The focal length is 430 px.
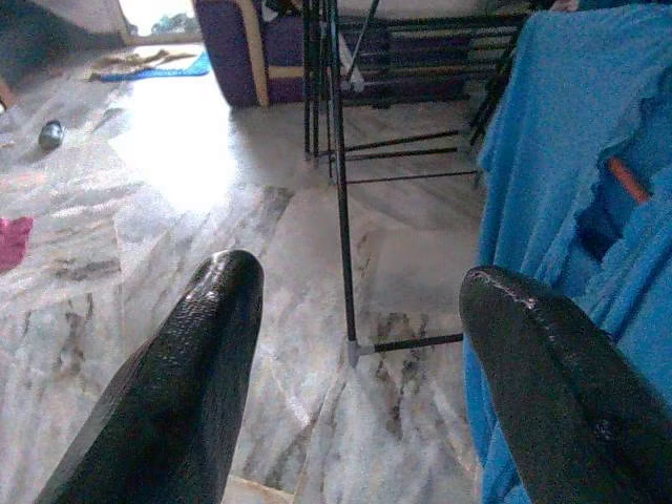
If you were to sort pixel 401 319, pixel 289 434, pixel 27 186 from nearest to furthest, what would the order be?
pixel 289 434
pixel 401 319
pixel 27 186

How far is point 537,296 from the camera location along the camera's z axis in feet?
0.25

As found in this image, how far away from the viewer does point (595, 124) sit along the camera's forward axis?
0.29 m

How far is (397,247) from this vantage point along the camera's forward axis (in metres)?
1.14

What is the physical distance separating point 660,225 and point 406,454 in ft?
2.13

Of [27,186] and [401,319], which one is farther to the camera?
[27,186]

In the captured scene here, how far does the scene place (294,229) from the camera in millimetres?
1199

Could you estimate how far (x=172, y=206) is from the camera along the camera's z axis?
1.28 m

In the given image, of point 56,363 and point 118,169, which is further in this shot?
point 118,169

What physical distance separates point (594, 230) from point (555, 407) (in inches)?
11.14

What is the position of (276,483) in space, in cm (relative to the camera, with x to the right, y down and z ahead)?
(-10.9, 40.7, 73.1)

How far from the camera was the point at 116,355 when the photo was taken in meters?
0.91

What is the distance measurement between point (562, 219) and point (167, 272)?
0.98 m

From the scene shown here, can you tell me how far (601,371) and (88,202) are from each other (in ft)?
4.91

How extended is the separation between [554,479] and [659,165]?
26.3 centimetres

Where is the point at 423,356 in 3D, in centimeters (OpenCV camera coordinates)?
(18.2, 22.7, 90.4)

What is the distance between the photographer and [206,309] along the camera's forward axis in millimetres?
71

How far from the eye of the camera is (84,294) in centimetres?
103.6

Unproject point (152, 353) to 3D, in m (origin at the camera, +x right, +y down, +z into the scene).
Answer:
(-0.028, 0.015, 0.062)

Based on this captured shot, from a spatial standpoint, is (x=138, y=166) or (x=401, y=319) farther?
(x=138, y=166)

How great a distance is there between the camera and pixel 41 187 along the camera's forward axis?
4.474 feet

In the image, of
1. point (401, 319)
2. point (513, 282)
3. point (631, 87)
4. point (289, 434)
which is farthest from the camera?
point (401, 319)

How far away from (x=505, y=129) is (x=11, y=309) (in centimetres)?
114.8
